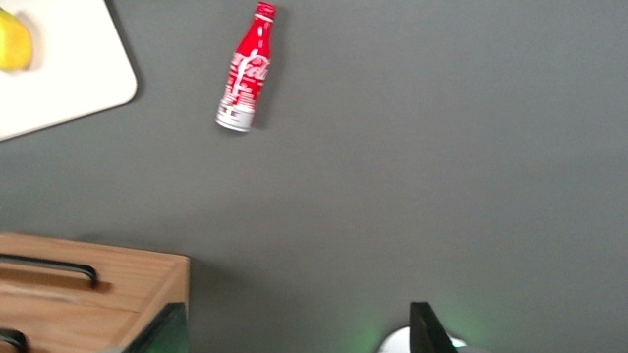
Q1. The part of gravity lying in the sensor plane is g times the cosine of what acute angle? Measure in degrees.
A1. 73

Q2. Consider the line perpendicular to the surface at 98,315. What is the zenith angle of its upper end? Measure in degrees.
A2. 89

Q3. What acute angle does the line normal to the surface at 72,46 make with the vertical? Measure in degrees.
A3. 1

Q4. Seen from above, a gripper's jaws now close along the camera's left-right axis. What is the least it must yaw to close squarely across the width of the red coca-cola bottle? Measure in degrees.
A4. 20

